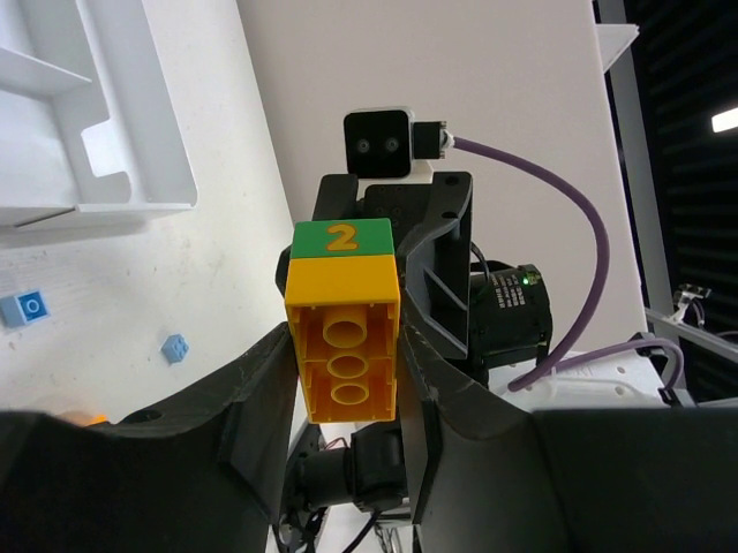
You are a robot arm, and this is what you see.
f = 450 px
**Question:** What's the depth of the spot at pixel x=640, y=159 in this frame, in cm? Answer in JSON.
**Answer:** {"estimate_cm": 316.0}

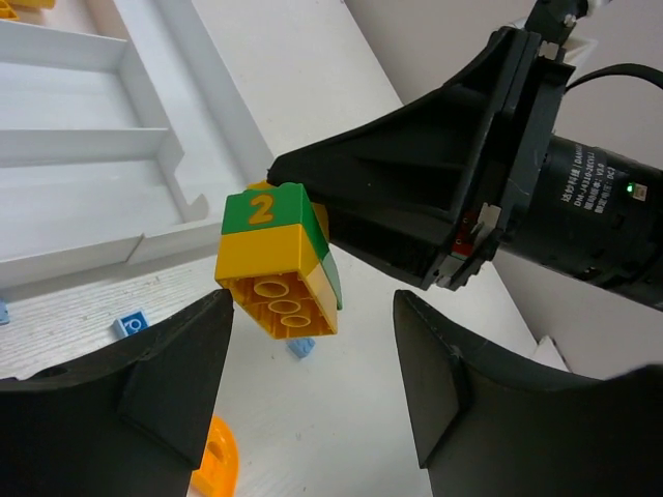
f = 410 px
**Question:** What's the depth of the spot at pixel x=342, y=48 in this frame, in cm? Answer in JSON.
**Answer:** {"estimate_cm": 62.0}

